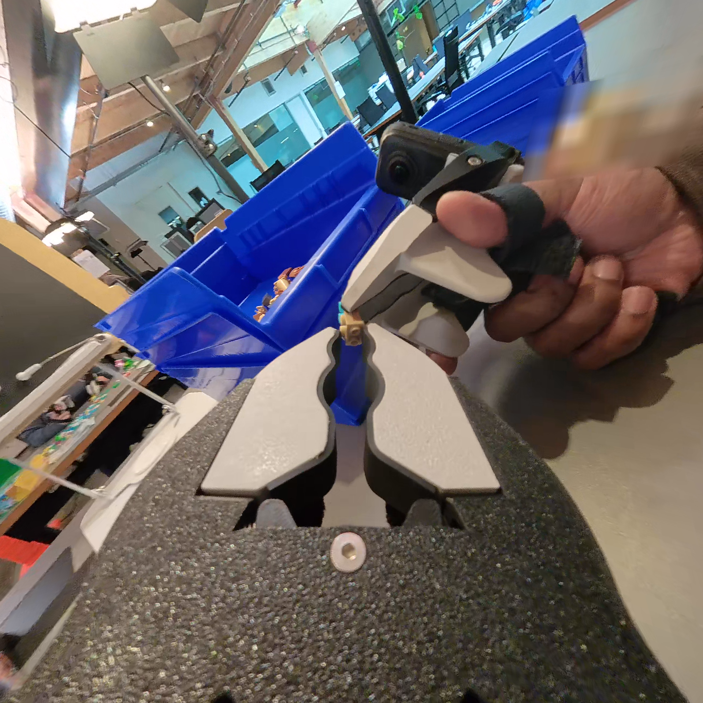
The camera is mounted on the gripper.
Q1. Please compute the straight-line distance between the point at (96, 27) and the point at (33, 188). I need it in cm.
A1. The 3D distance between the point at (96, 27) and the point at (33, 188) comes to 622.5 cm.

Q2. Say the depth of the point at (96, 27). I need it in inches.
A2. From the viewpoint of this photo, the point at (96, 27) is 19.5 in away.

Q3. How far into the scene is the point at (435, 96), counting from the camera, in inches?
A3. The point at (435, 96) lies at roughly 136.7 in from the camera.

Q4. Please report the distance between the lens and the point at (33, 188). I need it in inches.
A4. In this image, the depth of the point at (33, 188) is roughly 176.0 in.

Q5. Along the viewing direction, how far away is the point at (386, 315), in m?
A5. The point at (386, 315) has a depth from the camera of 0.166 m.

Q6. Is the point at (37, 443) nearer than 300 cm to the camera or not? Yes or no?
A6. yes

